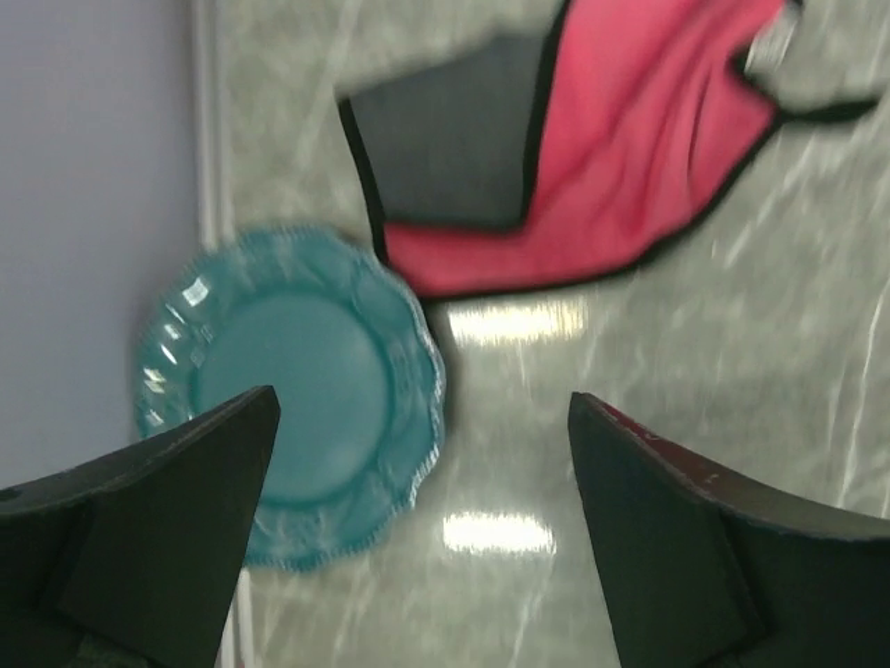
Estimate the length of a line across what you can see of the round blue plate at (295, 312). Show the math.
Physical size ≈ 19.6 cm
Opposite edges: (194, 265), (398, 511)
Apparent size = √((398 - 194)² + (511 - 265)²) = 320 px
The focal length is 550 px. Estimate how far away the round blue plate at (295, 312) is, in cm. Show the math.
Distance = focal length · physical size / apparent size = 550 · 19.6 / 320 = 33.7 cm
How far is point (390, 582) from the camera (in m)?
0.339
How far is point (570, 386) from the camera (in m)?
0.320
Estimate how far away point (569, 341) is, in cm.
32.1
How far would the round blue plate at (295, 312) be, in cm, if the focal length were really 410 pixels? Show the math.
Distance = focal length · physical size / apparent size = 410 · 19.6 / 320 = 25.1 cm
